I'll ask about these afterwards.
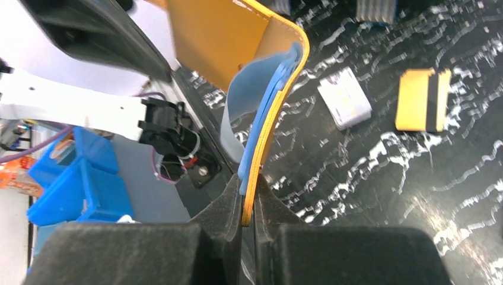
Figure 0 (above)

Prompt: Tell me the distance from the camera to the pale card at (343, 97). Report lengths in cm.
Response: 41.9 cm

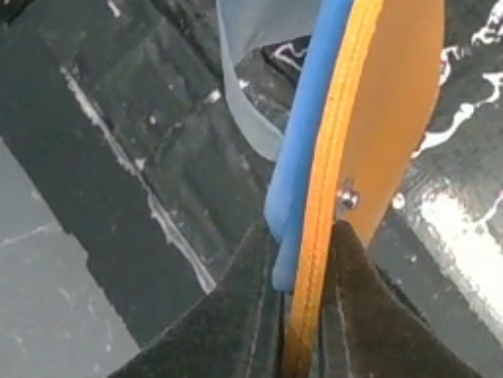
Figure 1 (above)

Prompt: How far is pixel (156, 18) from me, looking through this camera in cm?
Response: 45.0 cm

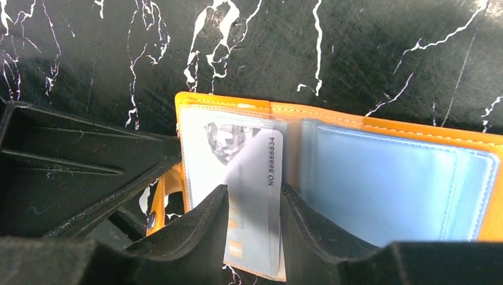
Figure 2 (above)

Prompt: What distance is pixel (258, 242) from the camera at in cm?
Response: 15.9 cm

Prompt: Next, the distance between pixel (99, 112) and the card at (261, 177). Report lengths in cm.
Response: 13.0 cm

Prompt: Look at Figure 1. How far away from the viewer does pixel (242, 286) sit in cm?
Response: 11.0 cm

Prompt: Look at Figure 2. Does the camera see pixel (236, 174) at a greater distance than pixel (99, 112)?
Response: No

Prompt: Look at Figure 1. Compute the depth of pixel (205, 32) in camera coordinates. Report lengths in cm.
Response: 44.3 cm

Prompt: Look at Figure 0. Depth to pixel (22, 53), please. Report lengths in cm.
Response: 56.3 cm

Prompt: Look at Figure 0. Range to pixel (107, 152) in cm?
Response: 69.0 cm

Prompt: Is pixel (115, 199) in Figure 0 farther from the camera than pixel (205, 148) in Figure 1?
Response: Yes

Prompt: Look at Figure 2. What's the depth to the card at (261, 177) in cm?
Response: 14.6 cm

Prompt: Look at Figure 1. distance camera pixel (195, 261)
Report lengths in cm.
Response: 44.2 cm

